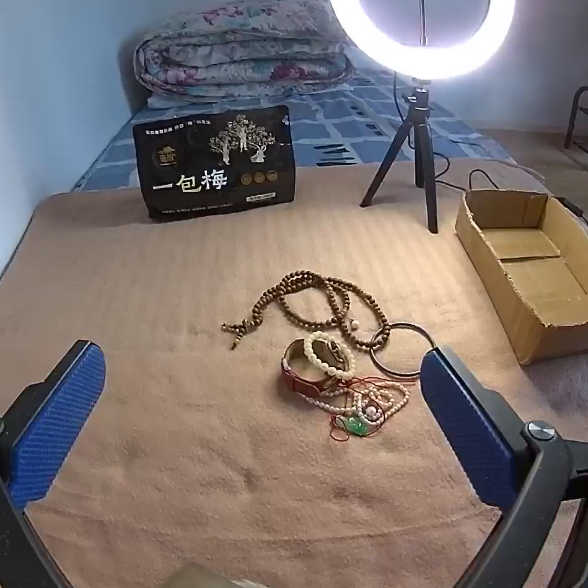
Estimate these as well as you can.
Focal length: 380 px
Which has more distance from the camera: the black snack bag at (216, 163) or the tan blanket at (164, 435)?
the black snack bag
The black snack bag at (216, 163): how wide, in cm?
15.4 cm
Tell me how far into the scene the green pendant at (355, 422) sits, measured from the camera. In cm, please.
29.8 cm
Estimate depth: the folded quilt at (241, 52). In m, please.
1.118 m
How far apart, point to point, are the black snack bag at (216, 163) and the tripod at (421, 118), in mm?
309 mm
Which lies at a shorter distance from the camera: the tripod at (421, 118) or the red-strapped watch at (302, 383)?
the red-strapped watch
